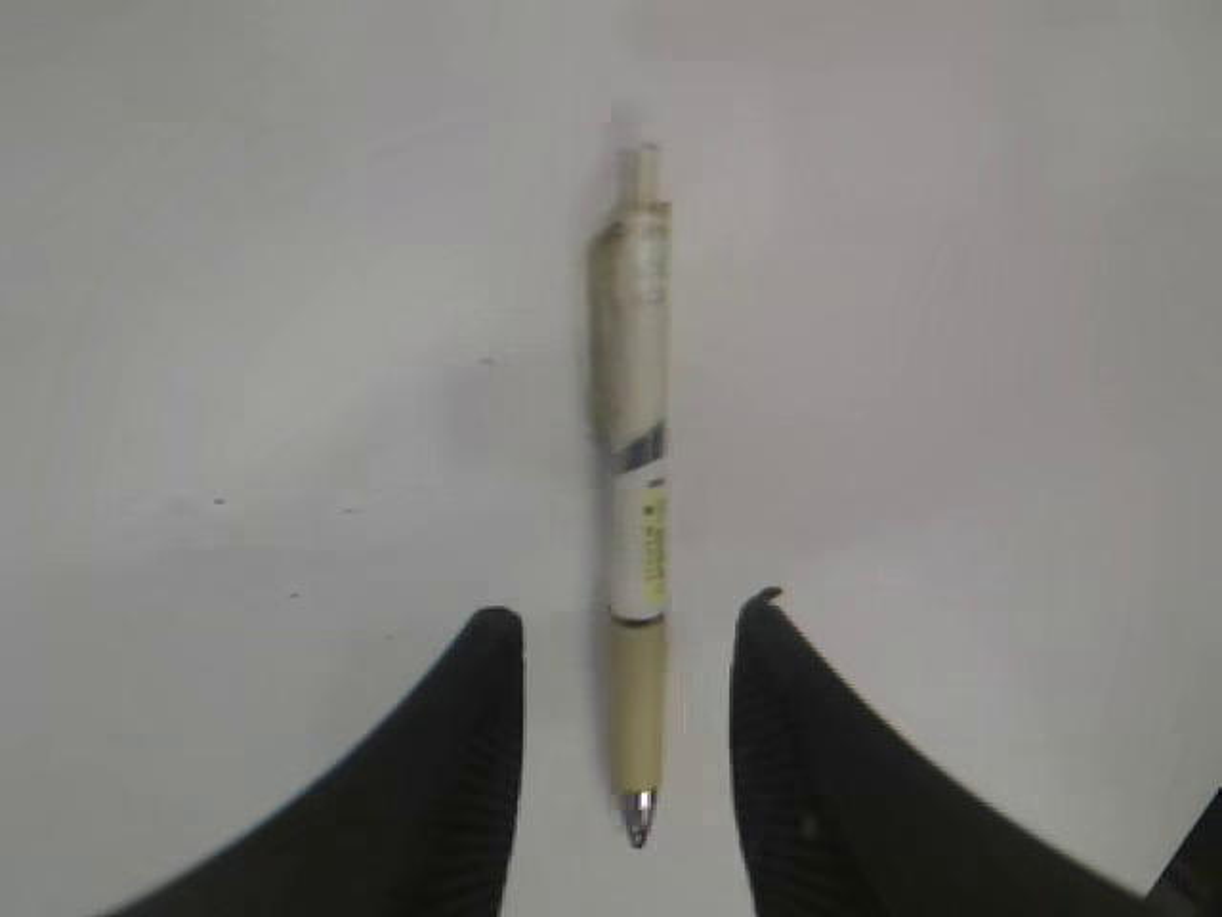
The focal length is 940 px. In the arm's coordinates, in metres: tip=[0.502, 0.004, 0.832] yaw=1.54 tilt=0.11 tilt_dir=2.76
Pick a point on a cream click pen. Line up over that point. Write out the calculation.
Cream click pen: at (640, 514)
Where the gripper would land: (611, 500)
Gap right in the image ≈ 0.005 m
Gap up in the image ≈ -0.004 m
Image right, in the arm's axes = (cos(yaw), sin(yaw)) = (cos(1.54), sin(1.54)) = (0.031, 1.000)
Image up, in the arm's axes = (-sin(yaw), cos(yaw)) = (-1.000, 0.031)
Move = gap right × image right + gap up × image up = 0.005 × (0.031, 1.000) + (-0.004) × (-1.000, 0.031) = (0.004, 0.005) m
Goal = tip + move = (0.502, 0.004) + (0.004, 0.005) = (0.506, 0.009) m
Distance to move = √(0.004² + 0.005²) = 0.006 m
Lined up before moving (within 0.02 m)? 0.006 < 0.02, so yes
